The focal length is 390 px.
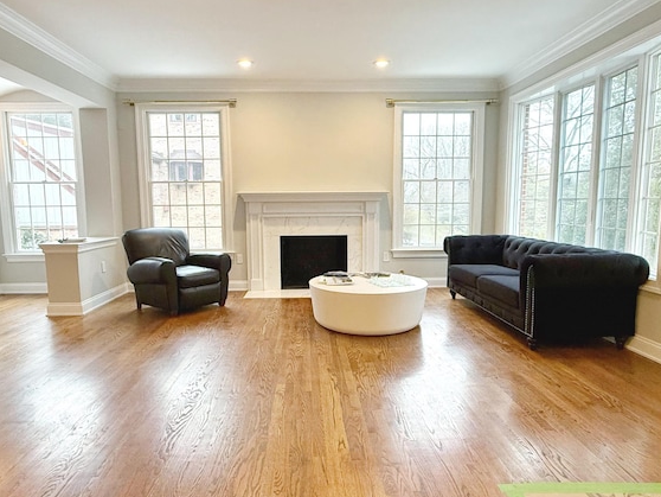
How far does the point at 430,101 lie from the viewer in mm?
5190

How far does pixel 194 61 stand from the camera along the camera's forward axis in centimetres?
429

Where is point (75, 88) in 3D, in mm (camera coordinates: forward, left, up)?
(4142, 2746, 1720)

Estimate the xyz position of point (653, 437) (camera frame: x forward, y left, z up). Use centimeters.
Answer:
(199, -160, -94)

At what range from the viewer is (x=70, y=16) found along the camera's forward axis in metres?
3.21

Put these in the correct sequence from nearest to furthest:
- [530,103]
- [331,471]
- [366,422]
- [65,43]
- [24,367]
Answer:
[331,471] < [366,422] < [24,367] < [65,43] < [530,103]

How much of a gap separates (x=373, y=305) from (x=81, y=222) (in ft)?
13.9

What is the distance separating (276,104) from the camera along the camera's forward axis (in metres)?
5.13

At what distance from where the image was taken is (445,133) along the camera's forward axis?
536 centimetres

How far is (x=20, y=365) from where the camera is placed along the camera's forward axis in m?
2.85

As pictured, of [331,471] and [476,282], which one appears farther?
[476,282]

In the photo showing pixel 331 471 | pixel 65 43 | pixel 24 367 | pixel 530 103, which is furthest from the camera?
pixel 530 103

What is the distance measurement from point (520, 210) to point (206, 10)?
4.16 meters

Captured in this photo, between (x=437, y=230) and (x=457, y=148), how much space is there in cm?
114

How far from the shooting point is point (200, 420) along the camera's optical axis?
2.11 m

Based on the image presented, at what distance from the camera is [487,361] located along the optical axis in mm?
2967

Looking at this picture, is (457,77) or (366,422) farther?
(457,77)

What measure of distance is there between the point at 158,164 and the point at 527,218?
4.80 metres

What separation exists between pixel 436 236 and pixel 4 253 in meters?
5.89

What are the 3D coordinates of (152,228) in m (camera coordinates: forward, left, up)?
(4.81, 2.22, 0.25)

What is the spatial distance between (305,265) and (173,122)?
8.46 feet

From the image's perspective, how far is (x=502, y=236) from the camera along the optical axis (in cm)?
483
